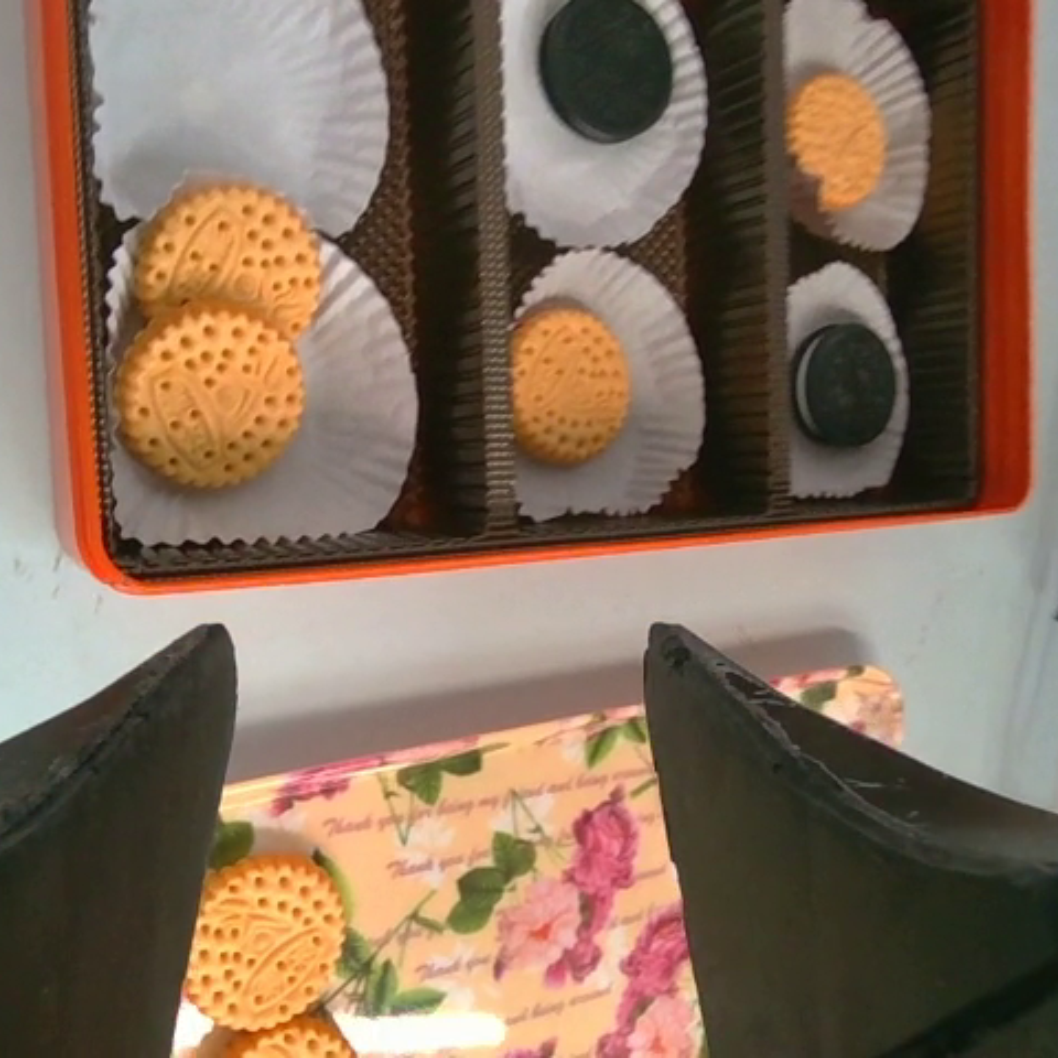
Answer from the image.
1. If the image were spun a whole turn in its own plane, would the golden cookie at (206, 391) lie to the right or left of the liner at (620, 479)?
Left.
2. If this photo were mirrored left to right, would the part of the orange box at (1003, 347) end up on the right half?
No.
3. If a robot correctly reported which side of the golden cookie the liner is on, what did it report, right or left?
Right.
